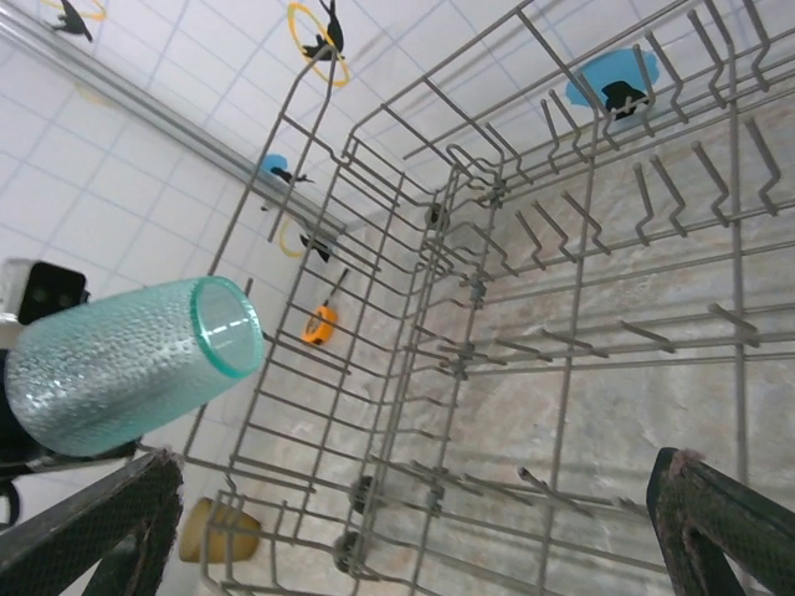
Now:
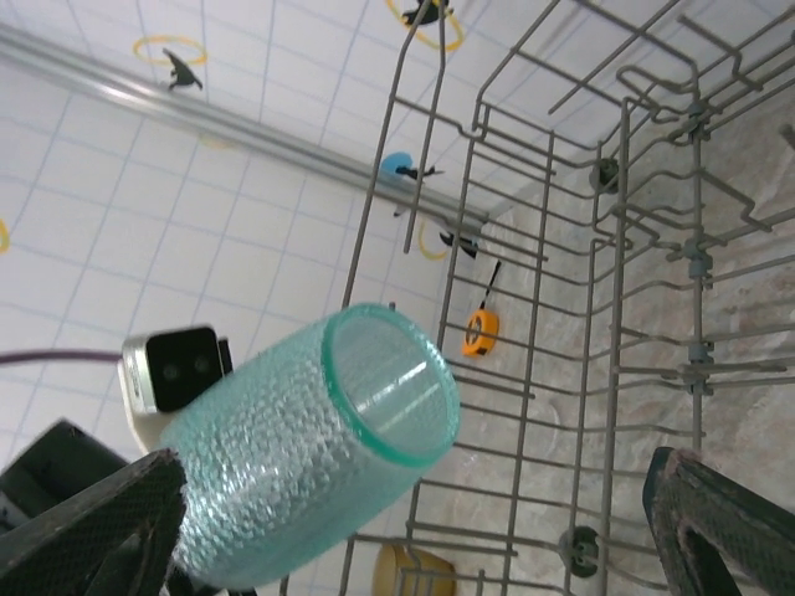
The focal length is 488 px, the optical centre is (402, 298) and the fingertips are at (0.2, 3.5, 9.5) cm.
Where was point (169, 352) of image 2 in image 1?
[45, 279]
